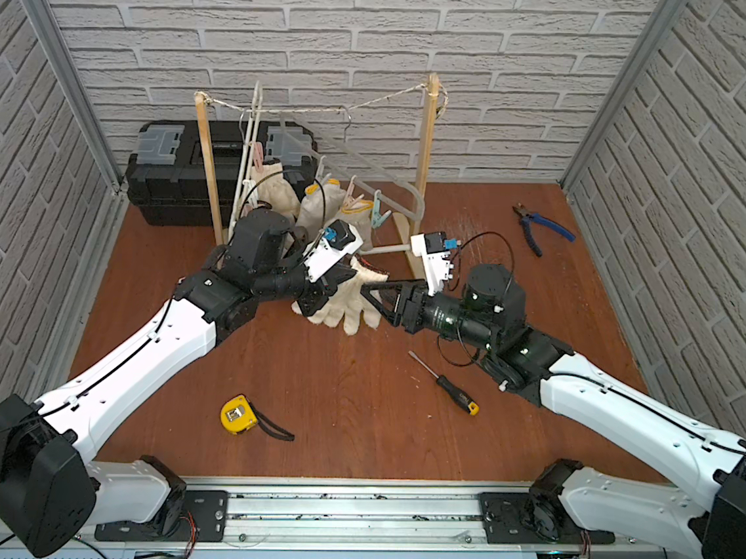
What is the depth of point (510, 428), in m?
0.846
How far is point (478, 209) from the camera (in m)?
1.185
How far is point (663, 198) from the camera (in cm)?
92.7
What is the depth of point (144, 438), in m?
0.833
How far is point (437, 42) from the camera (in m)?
0.983
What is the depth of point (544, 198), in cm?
121.2
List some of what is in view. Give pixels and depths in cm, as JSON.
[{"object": "blue handled pliers", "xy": [527, 218], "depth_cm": 114.7}, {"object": "yellow tape measure", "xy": [238, 413], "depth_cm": 83.3}]
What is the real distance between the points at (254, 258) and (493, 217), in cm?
76.9
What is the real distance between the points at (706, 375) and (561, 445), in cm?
27.6
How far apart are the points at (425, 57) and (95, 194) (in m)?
0.855
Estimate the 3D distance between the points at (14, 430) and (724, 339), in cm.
100.6
